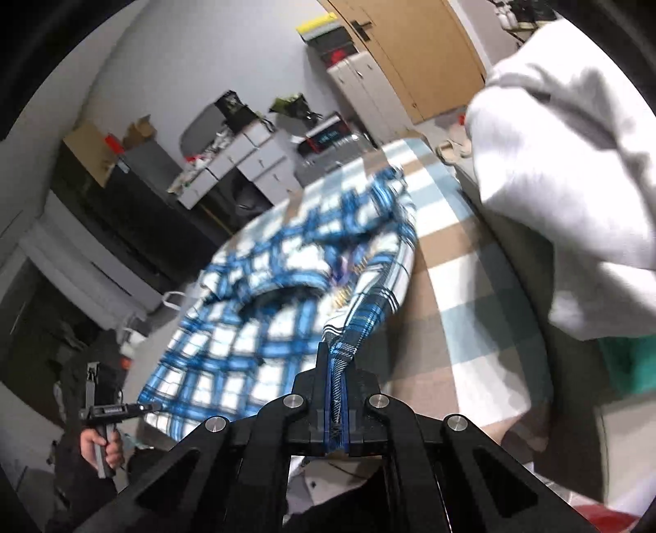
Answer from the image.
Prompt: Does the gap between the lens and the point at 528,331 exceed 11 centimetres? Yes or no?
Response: Yes.

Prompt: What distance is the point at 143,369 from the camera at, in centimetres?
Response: Roughly 56.3 centimetres.

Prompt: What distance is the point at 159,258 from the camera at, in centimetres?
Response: Roughly 205.3 centimetres.

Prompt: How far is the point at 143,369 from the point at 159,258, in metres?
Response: Approximately 1.965 metres.

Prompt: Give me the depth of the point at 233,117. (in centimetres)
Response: It's about 128.8 centimetres away.

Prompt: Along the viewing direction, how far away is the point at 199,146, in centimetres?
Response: Roughly 164.8 centimetres.

